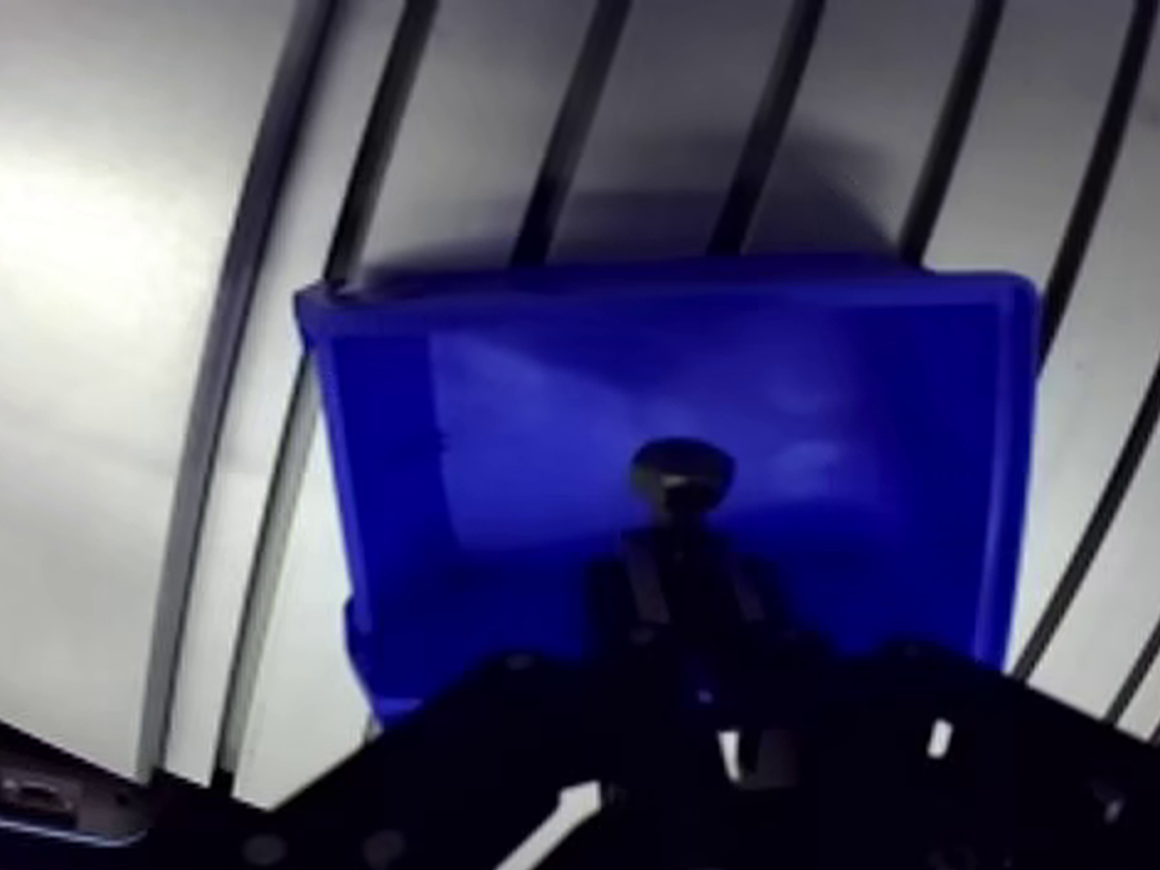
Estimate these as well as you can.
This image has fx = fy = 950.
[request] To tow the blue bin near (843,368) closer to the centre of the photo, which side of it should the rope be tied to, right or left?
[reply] Left.
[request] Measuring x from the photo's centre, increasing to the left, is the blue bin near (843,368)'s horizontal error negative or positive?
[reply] Negative.
